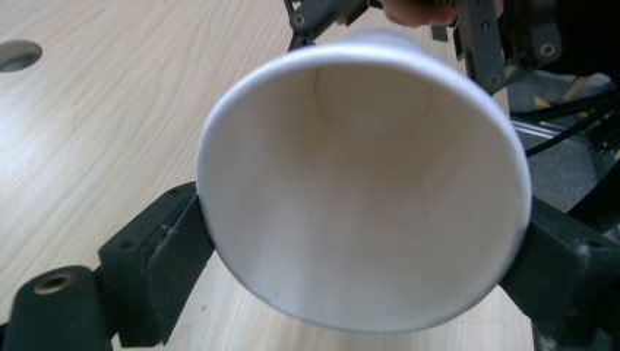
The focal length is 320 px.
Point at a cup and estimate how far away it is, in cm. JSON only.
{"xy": [366, 182], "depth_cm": 13.0}
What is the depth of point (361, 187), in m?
0.127
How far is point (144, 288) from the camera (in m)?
0.063
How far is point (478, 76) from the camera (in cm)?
13.8
